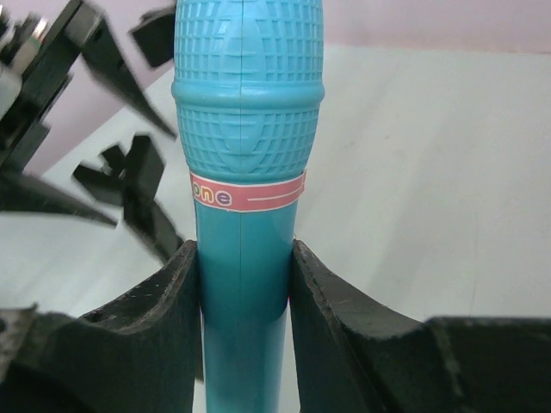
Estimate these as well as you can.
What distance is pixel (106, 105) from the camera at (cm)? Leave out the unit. 76.6
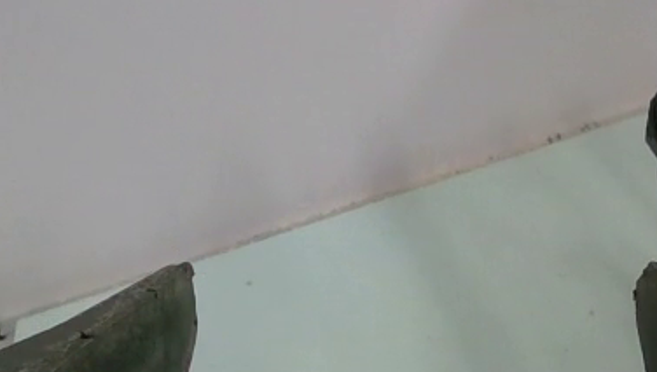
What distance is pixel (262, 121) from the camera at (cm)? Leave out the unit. 77.6
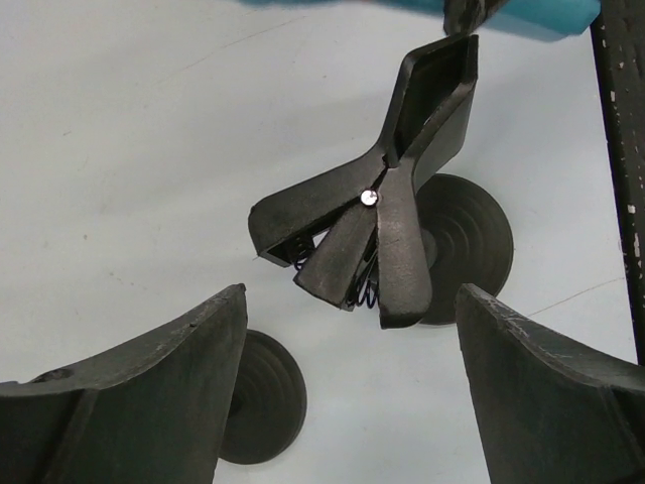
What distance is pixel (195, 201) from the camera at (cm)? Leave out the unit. 39.1
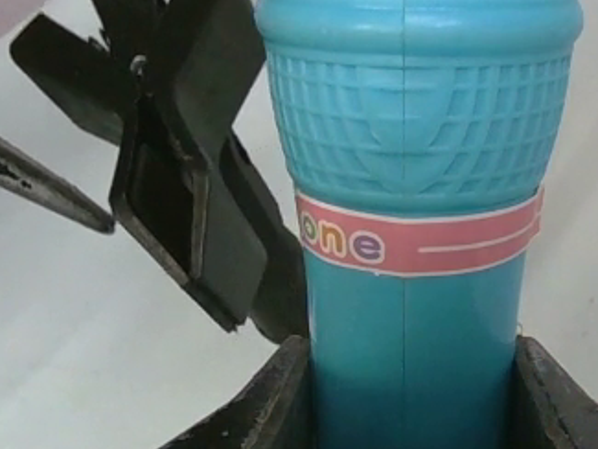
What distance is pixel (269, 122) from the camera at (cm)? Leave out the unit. 49.8
